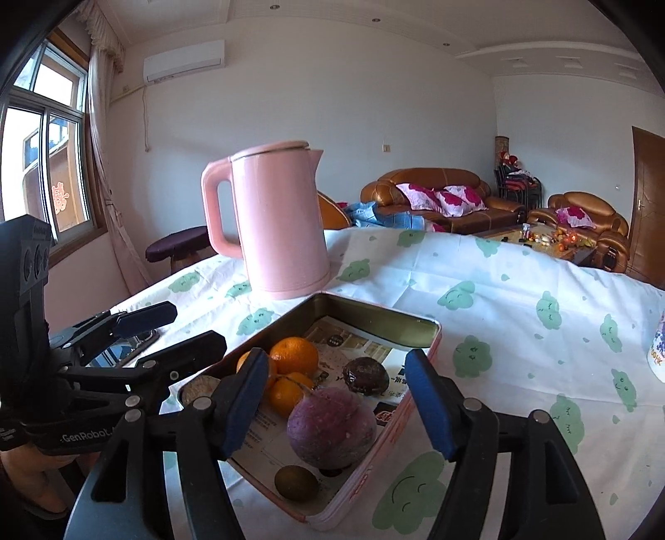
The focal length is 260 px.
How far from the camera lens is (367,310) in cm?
27.2

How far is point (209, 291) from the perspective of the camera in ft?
1.383

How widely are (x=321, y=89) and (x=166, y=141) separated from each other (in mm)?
1610

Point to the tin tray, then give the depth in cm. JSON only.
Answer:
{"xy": [420, 328], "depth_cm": 24.0}

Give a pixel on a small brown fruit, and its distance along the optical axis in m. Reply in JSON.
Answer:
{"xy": [295, 483], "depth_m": 0.124}

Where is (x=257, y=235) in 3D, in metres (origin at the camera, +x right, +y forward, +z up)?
(-0.113, 0.354, 0.073)

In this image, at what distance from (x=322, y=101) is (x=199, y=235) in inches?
70.92

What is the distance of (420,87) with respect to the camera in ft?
7.940

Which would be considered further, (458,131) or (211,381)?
(458,131)

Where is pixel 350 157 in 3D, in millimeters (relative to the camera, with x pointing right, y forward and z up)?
(163, 2476, 1377)

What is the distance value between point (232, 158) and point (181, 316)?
0.846ft

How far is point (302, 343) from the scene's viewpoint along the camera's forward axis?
0.228m

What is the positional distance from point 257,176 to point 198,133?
2226 millimetres

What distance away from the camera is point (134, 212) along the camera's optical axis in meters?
1.747

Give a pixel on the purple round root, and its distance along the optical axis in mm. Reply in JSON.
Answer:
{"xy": [331, 426], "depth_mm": 118}

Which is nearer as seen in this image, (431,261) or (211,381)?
(211,381)

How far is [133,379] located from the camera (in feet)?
0.266

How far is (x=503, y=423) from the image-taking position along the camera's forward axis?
6.7cm

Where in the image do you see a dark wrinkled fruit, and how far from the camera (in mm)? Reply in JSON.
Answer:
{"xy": [366, 374], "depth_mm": 206}

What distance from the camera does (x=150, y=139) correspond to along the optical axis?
5.142 ft
